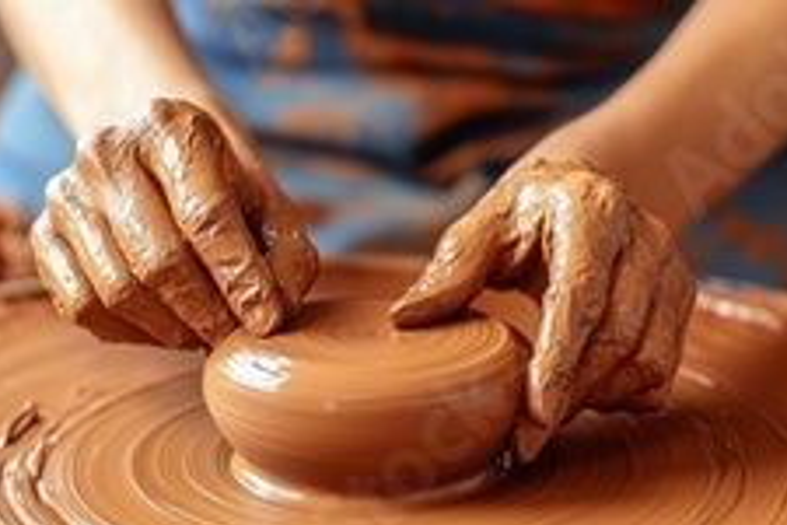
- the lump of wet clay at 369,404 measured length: 11 centimetres
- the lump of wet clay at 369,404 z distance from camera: 104 centimetres
